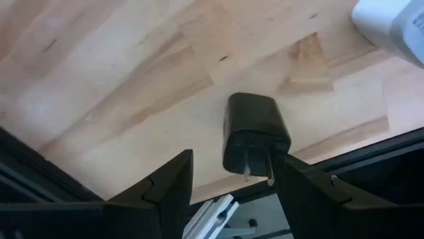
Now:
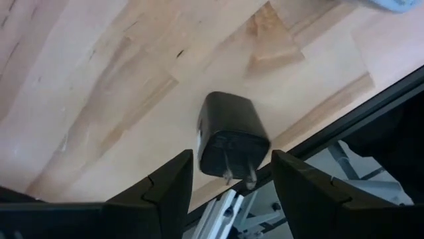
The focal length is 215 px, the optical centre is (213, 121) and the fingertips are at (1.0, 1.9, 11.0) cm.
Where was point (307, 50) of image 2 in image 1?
[337, 83]
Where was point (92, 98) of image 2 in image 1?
[130, 79]
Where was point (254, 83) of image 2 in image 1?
[282, 100]
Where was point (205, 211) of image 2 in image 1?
[199, 210]
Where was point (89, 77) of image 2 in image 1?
[133, 59]
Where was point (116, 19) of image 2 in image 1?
[177, 13]
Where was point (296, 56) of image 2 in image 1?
[326, 87]
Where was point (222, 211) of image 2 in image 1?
[216, 213]
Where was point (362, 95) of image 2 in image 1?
[376, 136]
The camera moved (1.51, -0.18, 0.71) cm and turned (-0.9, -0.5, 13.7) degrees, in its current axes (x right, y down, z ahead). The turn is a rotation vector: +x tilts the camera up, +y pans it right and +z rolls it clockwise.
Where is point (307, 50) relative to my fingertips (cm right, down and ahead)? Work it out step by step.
Same point in image 1: (337, 83)
Lens distortion: small
Without the rotation = (337, 83) rotated by (0.9, 0.5, -13.7) degrees = (327, 51)
Parallax in x = 327 - 307 = 20 px
Pixels from centre = 327 - 213 = 114 px
Depth = (focal length * move right - pixels from centre * move ahead) / parallax = (215 * 1.51 - 114 * 0.71) / 20 = (324.65 - 80.94) / 20 = 243.71 / 20 = 12.2 cm
Right of the camera = (x - centre x) * depth / focal length = (307 - 213) * 12.2 / 215 = 5.3 cm
Down from the camera = (y - centre y) * depth / focal length = (50 - 121) * 12.2 / 215 = -4.0 cm
Offset = (right, down, depth) - fingertips = (5.3, -4.0, 12.2) - (1.0, 1.9, 11.0) = (4.3, -5.9, 1.2) cm
Between the fingers? no
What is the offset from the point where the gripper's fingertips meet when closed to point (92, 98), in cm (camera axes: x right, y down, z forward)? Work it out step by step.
Same point in image 1: (130, 79)
Lens distortion: small
Without the rotation = (130, 79) rotated by (0.9, 0.5, -13.7) degrees = (124, 96)
Parallax in x = 124 - 92 = 32 px
Pixels from centre = 124 - 213 = -89 px
Depth = (focal length * move right - pixels from centre * move ahead) / parallax = (215 * 1.51 - (-89) * 0.71) / 32 = (324.65 - (-63.19)) / 32 = 387.84 / 32 = 12.1 cm
Right of the camera = (x - centre x) * depth / focal length = (92 - 213) * 12.1 / 215 = -6.8 cm
Down from the camera = (y - centre y) * depth / focal length = (98 - 121) * 12.1 / 215 = -1.3 cm
Offset = (right, down, depth) - fingertips = (-6.8, -1.3, 12.1) - (1.0, 1.9, 11.0) = (-7.8, -3.2, 1.1) cm
Between the fingers? no
